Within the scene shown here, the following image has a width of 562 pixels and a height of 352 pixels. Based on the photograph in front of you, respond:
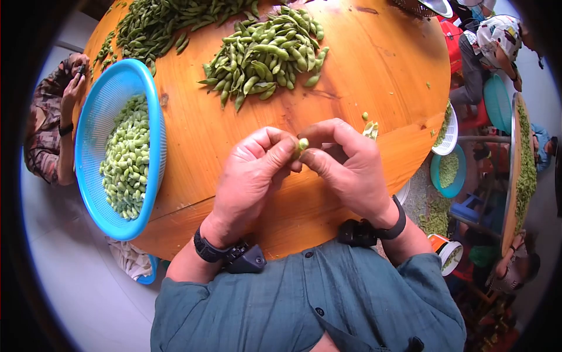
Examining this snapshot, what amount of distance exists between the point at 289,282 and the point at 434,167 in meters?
1.295

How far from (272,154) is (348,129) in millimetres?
83

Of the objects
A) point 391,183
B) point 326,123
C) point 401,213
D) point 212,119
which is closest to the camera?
point 326,123

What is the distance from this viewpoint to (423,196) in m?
1.131

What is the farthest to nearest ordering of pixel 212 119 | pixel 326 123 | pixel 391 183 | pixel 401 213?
pixel 391 183
pixel 212 119
pixel 401 213
pixel 326 123

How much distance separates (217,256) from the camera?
190 millimetres

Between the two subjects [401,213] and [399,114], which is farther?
[399,114]

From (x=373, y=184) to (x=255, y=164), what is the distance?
0.404 feet

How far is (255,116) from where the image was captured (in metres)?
0.248

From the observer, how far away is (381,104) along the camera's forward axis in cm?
25.7

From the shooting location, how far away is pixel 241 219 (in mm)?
185

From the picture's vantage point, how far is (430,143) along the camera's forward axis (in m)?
0.273

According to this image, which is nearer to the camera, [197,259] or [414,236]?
[197,259]

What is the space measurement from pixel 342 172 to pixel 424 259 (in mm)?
209

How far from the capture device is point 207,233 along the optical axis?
0.184 meters

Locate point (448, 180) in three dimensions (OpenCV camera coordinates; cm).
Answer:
(129.2, 3.7, 110.0)

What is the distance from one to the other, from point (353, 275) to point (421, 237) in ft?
0.466

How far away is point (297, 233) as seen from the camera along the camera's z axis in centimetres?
27.8

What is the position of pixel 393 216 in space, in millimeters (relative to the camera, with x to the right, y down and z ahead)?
(123, 51, 199)

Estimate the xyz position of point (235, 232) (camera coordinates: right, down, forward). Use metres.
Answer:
(-0.070, 0.066, 0.196)

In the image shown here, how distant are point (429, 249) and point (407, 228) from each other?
105mm

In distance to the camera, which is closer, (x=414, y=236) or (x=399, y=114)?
(x=414, y=236)

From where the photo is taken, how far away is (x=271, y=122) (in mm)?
250
